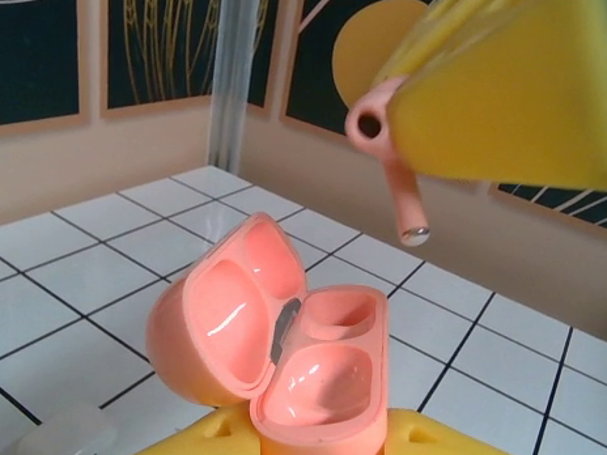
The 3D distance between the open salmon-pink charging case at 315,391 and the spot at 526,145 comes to 54 millimetres.
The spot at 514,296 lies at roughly 723 millimetres from the camera.
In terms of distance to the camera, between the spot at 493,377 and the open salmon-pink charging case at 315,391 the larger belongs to the spot at 493,377.
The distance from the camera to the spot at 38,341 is 448 millimetres.
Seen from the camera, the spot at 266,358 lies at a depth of 88 millimetres.
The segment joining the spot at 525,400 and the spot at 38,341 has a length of 454 millimetres.
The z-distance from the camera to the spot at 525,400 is 492 millimetres.
